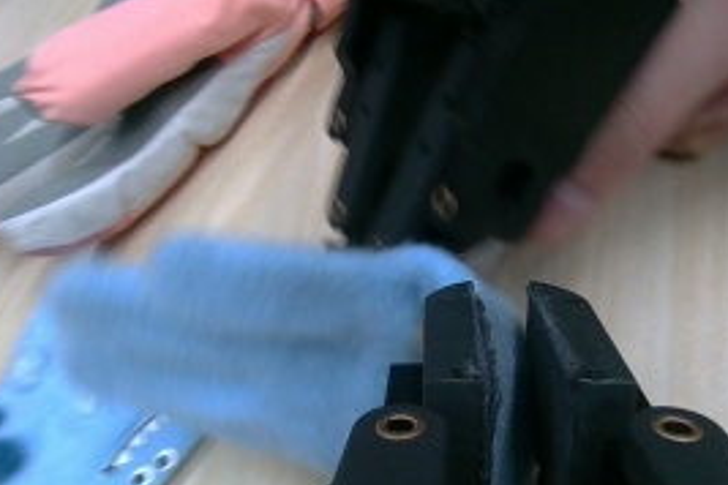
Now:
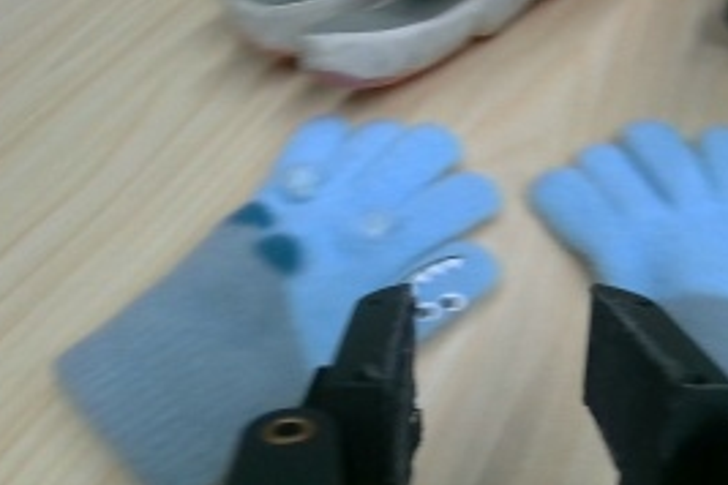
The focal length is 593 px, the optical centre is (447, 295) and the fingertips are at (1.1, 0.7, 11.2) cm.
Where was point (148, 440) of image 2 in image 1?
out of view
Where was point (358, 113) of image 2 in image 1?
[106, 264]
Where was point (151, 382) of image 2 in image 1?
out of view
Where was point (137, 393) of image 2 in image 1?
out of view
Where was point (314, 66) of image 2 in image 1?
[17, 250]
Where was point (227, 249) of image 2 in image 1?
out of view
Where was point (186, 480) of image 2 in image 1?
out of view
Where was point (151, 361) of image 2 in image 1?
out of view
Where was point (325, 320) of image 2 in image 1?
out of view
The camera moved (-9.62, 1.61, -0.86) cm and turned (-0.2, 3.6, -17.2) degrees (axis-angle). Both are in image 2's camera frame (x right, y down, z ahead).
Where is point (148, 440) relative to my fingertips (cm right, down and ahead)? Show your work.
Match in image 1: out of view, so can't triangulate
Estimated depth ≈ 13.2 cm
Right of the camera = (x − centre x) × depth / focal length = (148 − 447) × 13.2 / 593 = -6.7 cm
Down from the camera = (y − centre y) × depth / focal length = (440 − 295) × 13.2 / 593 = 3.2 cm
From the fingertips = (right, down, depth) − fingertips = (-6.7, 3.2, 13.2) − (1.1, 0.7, 11.2) = (-7.8, 2.5, 2.0) cm
Is that point where the fingertips would close? no
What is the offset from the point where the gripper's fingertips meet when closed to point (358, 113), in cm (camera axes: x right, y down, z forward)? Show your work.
Match in image 1: (106, 264)
Lens distortion: small
With the camera's turn undone = (106, 264) rotated by (0.2, -3.6, 17.2) degrees = (81, 152)
Disparity in x = 81 − 358 = -277 px
Pixels from centre = 81 − 447 = -366 px
Depth = (focal length × move right − pixels from centre × move ahead) / disparity = (593 × (-9.62) − (-366) × (-0.86)) / (-277) = (-5704.66 − 314.76) / (-277) = -6019.42 / (-277) = 21.7 cm
Right of the camera = (x − centre x) × depth / focal length = (358 − 447) × 21.7 / 593 = -3.3 cm
Down from the camera = (y − centre y) × depth / focal length = (113 − 295) × 21.7 / 593 = -6.7 cm
From the fingertips = (right, down, depth) − fingertips = (-3.3, -6.7, 21.7) − (1.1, 0.7, 11.2) = (-4.4, -7.4, 10.5) cm
Is that point where the fingertips would close? no
